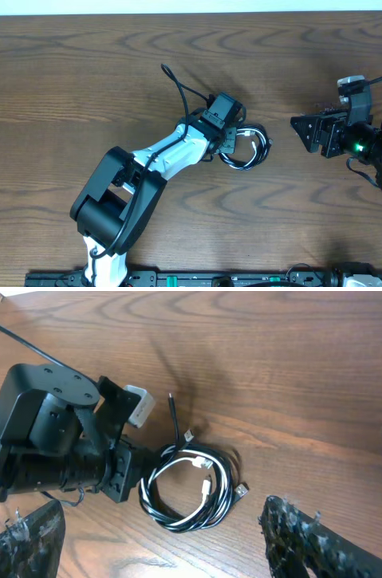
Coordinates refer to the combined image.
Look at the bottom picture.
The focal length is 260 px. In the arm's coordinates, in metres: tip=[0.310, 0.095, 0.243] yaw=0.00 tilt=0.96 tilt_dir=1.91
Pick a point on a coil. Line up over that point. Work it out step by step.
Coil: pixel (176, 522)
Going straight down, the gripper lands at: (252, 549)
Error right in the image ≈ -0.089 m
Error up in the image ≈ 0.033 m
Image right, in the arm's axes = (cos(yaw), sin(yaw)) = (cos(0.00), sin(0.00)) = (1.000, 0.000)
Image up, in the arm's axes = (-sin(yaw), cos(yaw)) = (0.000, 1.000)
Move = error right · image right + error up · image up = -0.089 · (1.000, 0.000) + 0.033 · (0.000, 1.000) = (-0.089, 0.033) m
New position = tip + move = (0.310, 0.095) + (-0.089, 0.033) = (0.221, 0.128) m
Length of the move = √((-0.089)² + 0.033²) = 0.095 m
Already lined up (within 0.02 m)? 0.095 ≥ 0.02, so no
